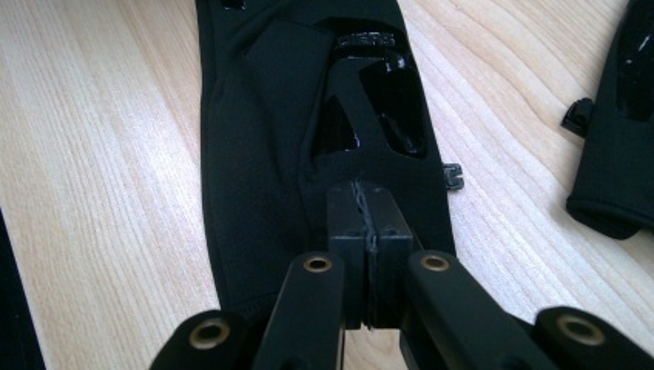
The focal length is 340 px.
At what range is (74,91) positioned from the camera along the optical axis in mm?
162

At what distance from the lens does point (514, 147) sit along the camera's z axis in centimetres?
14.7

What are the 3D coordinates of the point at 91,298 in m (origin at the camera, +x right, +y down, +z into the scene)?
(-0.094, 0.046, 0.133)

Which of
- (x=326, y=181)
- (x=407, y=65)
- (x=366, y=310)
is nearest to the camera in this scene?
(x=366, y=310)

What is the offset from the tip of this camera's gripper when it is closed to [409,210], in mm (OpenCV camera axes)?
(21, 3, 8)

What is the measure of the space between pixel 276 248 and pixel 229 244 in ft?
0.06

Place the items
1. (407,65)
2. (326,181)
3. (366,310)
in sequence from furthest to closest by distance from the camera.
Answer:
1. (407,65)
2. (326,181)
3. (366,310)

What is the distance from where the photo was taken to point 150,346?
0.13m

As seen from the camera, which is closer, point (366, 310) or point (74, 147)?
point (366, 310)

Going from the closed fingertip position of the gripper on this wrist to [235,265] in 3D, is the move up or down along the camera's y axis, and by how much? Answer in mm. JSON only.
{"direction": "down", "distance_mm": 22}

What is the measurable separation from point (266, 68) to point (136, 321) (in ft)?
0.39

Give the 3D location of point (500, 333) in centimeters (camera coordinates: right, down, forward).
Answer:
(2.7, 2.3, 5.1)

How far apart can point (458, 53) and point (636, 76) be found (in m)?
0.07

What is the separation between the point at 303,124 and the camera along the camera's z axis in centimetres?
14.2

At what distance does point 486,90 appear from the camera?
156 mm

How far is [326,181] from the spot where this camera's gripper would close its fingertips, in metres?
0.02

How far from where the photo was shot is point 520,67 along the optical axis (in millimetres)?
159

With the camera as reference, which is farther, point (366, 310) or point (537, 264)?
point (537, 264)

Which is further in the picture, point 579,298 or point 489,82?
point 489,82

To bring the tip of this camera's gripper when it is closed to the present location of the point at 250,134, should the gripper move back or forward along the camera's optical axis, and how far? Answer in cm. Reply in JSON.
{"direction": "forward", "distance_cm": 2.6}

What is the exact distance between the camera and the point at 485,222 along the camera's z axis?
0.14 m

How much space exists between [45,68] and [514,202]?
9.08 inches

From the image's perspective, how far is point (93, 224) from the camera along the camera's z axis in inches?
5.60

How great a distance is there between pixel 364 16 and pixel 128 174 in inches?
5.22

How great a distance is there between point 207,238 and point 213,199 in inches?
0.63

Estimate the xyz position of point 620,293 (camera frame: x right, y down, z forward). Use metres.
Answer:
(0.114, 0.042, 0.129)

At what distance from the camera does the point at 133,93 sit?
16.1 centimetres
